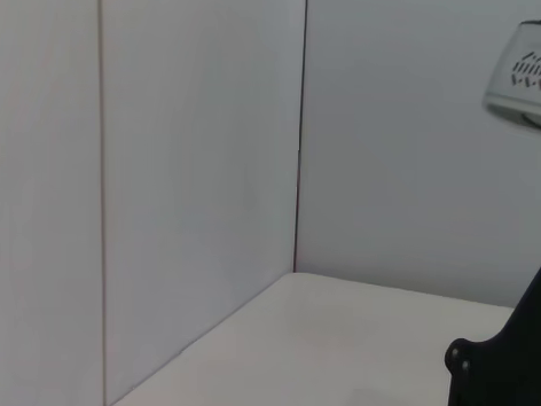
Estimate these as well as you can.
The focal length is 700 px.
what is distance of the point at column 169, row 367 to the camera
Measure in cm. About 62.2 cm
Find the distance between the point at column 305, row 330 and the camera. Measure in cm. About 71.3 cm
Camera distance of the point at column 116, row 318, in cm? About 54.5 cm
